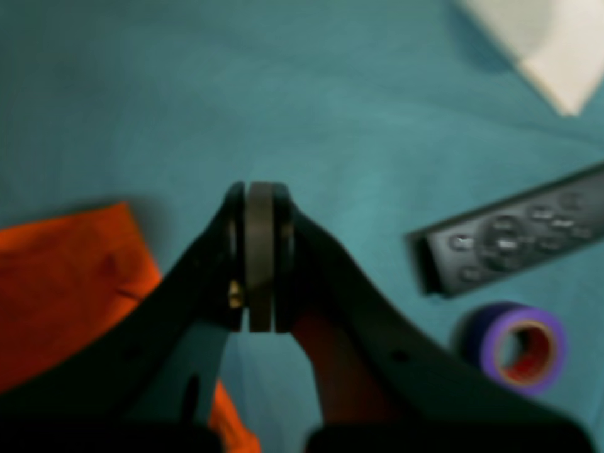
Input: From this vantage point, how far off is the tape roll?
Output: 21.8 cm.
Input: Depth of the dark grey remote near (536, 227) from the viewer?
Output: 20.0 cm.
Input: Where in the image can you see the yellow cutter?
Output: Not in this picture.
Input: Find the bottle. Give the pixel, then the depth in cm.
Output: Not in frame.
